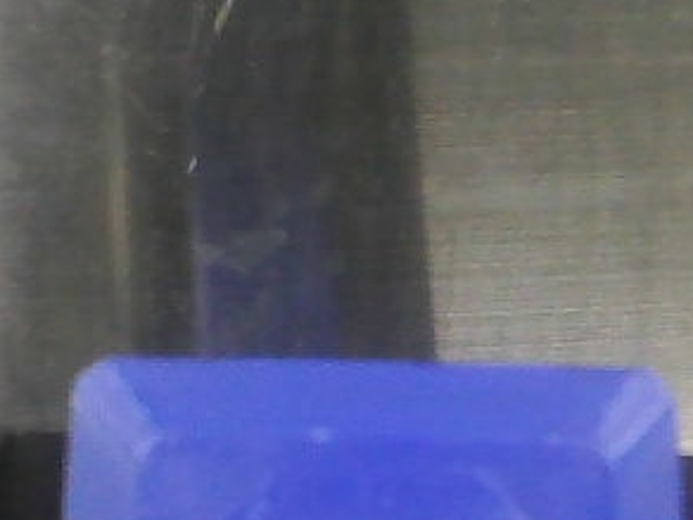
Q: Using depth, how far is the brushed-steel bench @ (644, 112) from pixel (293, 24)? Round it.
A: 3 inches
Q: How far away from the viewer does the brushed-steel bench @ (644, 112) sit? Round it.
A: 10 inches
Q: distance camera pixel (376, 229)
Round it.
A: 10 inches
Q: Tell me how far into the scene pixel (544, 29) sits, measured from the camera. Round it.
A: 10 inches
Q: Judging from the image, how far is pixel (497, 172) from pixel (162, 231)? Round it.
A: 3 inches
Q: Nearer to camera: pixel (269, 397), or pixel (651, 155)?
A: pixel (269, 397)
